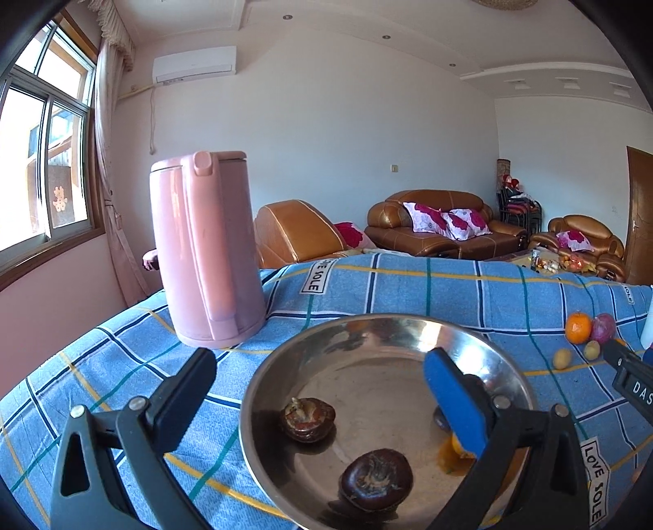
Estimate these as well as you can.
Tell me the distance from the camera to the surface at (x=312, y=142).
A: 0.71 metres B: 2.20 metres C: 1.25 metres D: 0.40 metres
Answer: B
Tell me the distance from the camera to the surface at (x=185, y=215).
A: 0.22 metres B: 0.43 metres
Answer: A
Tell me the distance from the camera to the surface at (x=443, y=173).
A: 1.00 metres B: 2.83 metres C: 1.68 metres
Answer: B
Tell me the distance from the camera to the surface at (x=337, y=124).
A: 6.10 metres B: 1.34 metres C: 3.68 metres D: 2.22 metres
Answer: D
Tell me the distance from the camera to the surface at (x=478, y=306).
A: 0.56 metres B: 2.20 metres C: 1.11 metres D: 0.28 metres
Answer: D
Tell me the distance from the camera to the surface at (x=267, y=119).
A: 12.22 metres B: 1.98 metres C: 6.66 metres D: 3.63 metres
Answer: B
